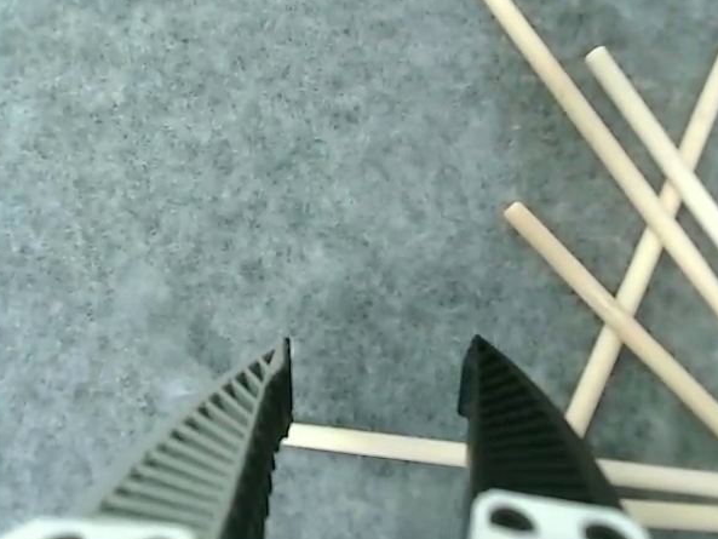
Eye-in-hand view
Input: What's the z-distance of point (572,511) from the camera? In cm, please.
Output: Somewhere near 7.6 cm.
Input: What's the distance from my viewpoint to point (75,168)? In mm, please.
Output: Roughly 162 mm.
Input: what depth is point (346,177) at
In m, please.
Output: Maybe 0.158 m.
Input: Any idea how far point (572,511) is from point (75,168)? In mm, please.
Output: Approximately 156 mm.
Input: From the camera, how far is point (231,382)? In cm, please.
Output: Maybe 11.1 cm.
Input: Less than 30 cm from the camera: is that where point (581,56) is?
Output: Yes
